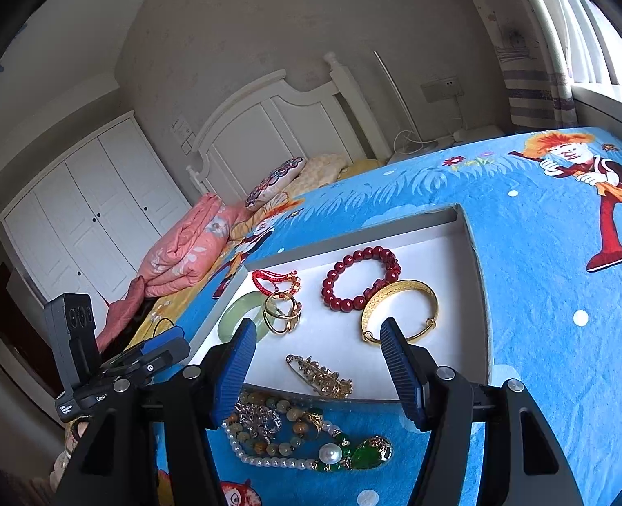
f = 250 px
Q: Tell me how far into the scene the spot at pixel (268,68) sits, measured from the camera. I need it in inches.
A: 41.9 in.
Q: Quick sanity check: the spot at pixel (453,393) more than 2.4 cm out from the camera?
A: Yep.
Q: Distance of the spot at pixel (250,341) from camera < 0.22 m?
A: Yep.
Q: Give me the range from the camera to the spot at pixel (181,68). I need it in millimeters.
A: 1258 mm.
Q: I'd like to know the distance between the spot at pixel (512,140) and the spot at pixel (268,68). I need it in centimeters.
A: 124.2 cm.
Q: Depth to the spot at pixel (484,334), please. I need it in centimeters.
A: 10.5 cm.
